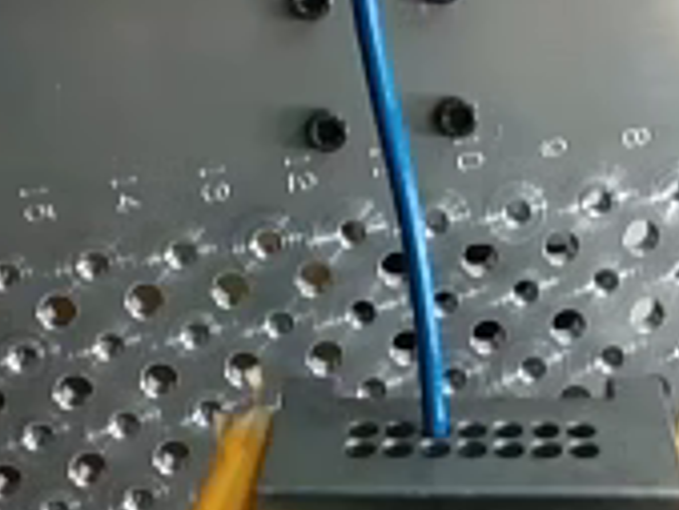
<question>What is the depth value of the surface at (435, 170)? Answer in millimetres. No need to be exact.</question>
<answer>About 284 mm</answer>
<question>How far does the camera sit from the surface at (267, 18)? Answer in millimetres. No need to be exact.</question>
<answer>About 276 mm</answer>
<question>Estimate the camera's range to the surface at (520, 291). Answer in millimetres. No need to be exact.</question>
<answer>About 297 mm</answer>
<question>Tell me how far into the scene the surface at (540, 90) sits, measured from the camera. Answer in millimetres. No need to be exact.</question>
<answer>About 280 mm</answer>
